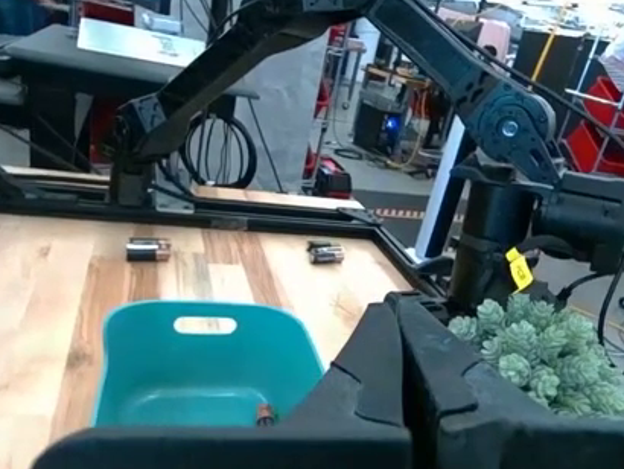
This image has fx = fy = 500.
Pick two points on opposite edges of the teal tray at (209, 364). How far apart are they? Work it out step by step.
True size ≈ 15.2 cm
Opposite edges: (103, 363), (319, 361)
Apparent size = √((319 − 103)² + (363 − 361)²) = 216 px
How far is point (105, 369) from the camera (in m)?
0.334
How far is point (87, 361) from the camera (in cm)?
41.2
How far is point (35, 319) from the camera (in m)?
0.445
